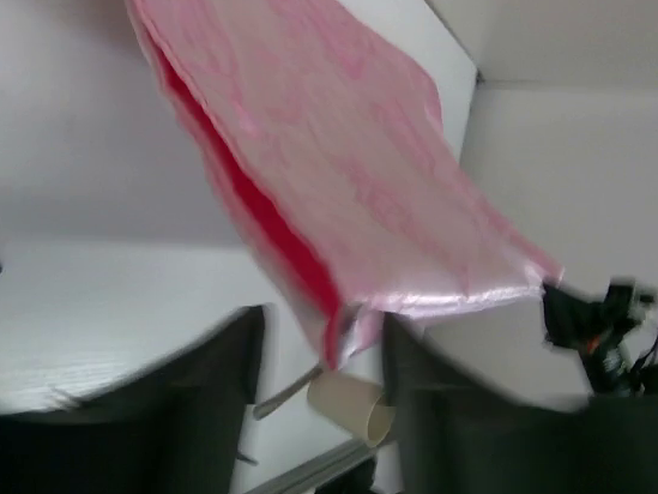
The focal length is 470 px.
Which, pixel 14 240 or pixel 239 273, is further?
pixel 239 273

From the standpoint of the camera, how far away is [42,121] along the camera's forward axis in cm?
31.5

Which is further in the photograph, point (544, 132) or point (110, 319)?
point (544, 132)

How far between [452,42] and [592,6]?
0.232 m

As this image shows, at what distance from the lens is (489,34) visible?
30.42 inches

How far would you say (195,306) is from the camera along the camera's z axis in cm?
44.1

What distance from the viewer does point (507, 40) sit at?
77.6 centimetres

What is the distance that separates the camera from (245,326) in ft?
0.460

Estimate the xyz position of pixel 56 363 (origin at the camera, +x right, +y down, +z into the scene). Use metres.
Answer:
(-0.203, 0.087, 0.349)

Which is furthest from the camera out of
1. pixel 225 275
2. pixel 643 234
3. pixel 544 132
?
pixel 544 132

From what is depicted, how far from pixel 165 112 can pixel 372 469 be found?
28.05 inches

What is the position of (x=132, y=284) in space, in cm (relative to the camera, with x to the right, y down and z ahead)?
(-16.0, 3.1, 38.5)

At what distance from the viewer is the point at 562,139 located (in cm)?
89.0

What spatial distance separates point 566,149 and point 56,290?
872 millimetres

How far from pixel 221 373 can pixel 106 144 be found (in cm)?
29.2

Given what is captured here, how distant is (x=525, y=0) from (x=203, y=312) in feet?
1.942

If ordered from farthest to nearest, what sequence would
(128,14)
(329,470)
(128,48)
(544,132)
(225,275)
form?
(544,132), (329,470), (225,275), (128,48), (128,14)

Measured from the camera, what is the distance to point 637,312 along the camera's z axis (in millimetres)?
597

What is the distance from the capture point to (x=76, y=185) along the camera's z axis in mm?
339

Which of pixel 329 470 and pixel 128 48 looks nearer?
pixel 128 48

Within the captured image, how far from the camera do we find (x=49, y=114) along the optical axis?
0.317m

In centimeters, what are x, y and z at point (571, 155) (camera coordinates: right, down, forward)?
(45.6, -17.2, 88.0)

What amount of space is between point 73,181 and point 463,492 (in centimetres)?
34.4
